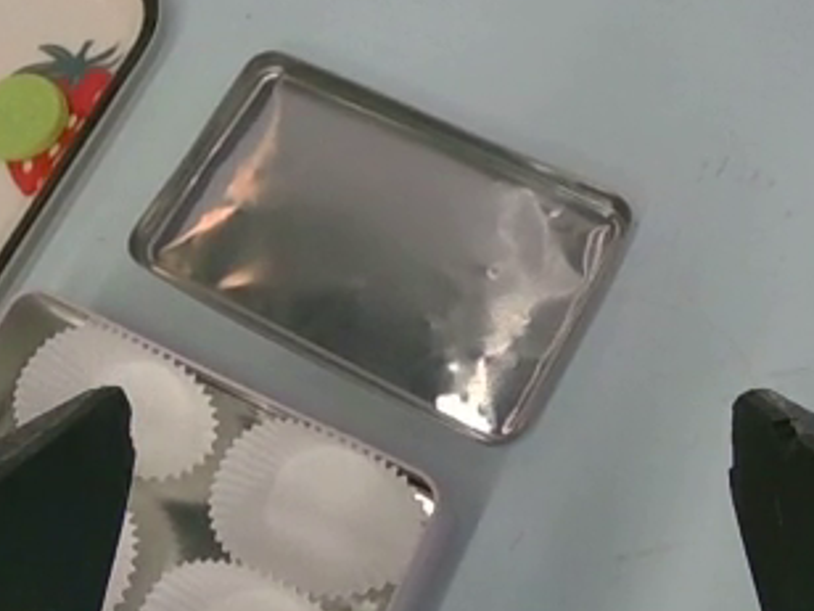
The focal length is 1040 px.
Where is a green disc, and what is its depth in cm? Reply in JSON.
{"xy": [19, 112], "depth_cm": 48.4}
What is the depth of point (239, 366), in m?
0.433
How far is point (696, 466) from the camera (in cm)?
39.4
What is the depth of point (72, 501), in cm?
12.5
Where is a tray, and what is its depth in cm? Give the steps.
Position in the image: (408, 252)
Edges: (320, 359), (438, 122)
Apparent span = sqrt((438 - 320)^2 + (359 - 122)^2) = 265 px
Real span ≈ 11.8 cm
Depth = focal length * real span / apparent span = 1040 * 11.8 / 265 = 46.3 cm
